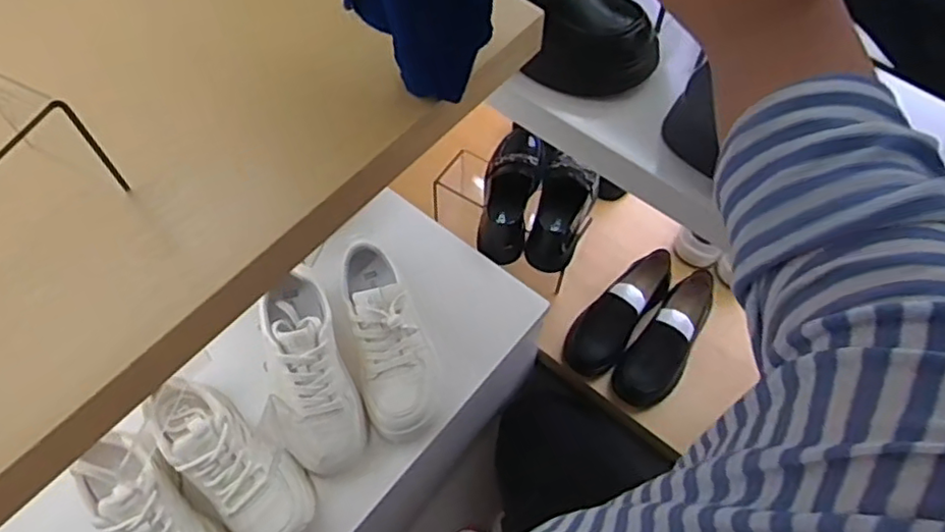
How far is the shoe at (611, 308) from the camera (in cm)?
98.2
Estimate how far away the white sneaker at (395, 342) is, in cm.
75.4
